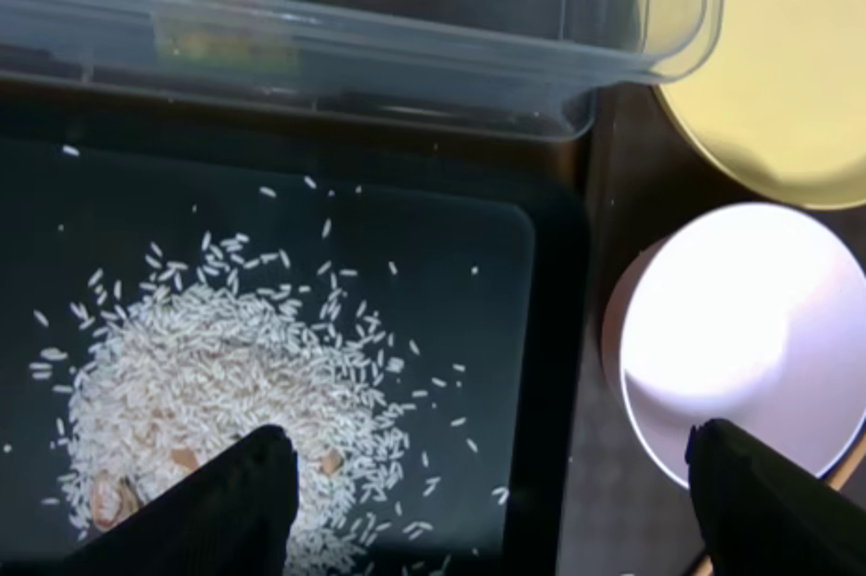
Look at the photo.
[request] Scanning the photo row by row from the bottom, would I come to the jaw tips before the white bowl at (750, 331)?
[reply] yes
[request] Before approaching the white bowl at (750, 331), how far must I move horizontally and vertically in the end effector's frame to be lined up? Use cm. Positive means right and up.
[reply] [+12.5, -9.3]
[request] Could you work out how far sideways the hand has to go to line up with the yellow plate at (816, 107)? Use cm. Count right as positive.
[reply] +16.5
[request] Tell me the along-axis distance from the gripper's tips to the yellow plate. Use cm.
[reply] 23.0
